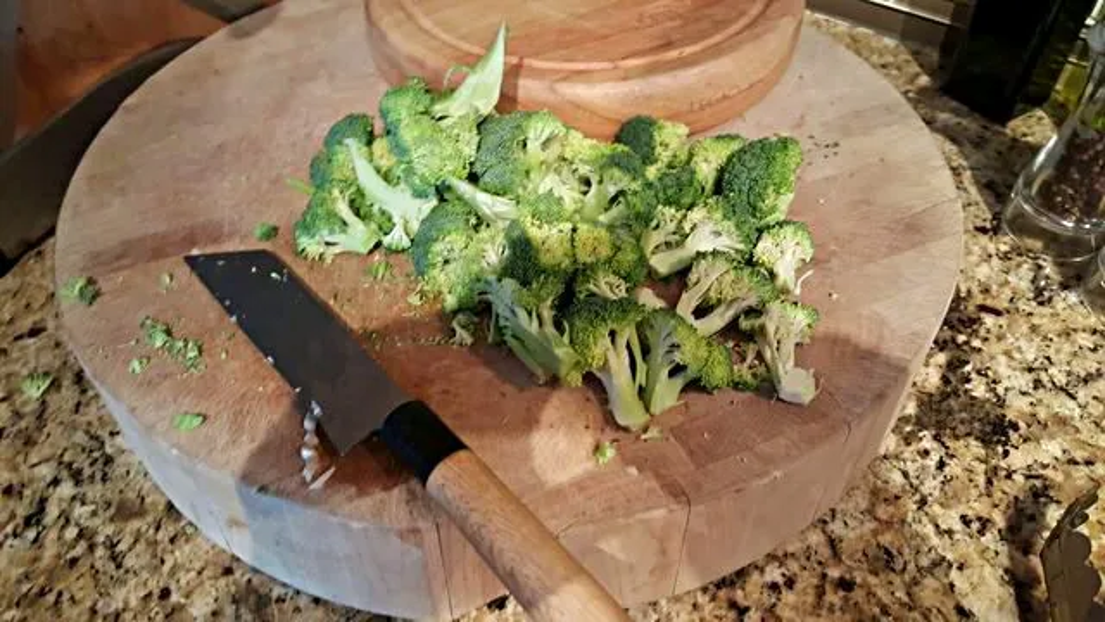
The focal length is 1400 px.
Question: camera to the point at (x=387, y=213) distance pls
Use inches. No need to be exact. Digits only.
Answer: 32

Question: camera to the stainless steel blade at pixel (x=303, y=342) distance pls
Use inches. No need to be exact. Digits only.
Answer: 29

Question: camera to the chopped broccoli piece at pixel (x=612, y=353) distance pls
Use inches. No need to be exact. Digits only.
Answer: 28

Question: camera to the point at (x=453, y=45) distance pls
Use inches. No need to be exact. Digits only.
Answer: 35

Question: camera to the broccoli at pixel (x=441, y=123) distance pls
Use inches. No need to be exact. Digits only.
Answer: 32

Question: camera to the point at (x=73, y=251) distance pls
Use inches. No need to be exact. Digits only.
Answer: 32

